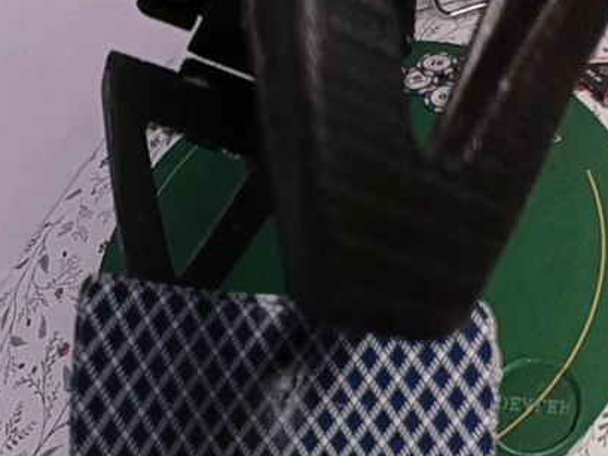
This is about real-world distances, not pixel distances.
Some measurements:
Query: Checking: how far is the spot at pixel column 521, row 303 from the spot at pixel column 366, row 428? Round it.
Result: roughly 28 cm
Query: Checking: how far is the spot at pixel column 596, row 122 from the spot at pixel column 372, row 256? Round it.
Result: roughly 41 cm
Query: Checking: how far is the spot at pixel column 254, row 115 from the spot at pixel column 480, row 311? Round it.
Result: roughly 10 cm
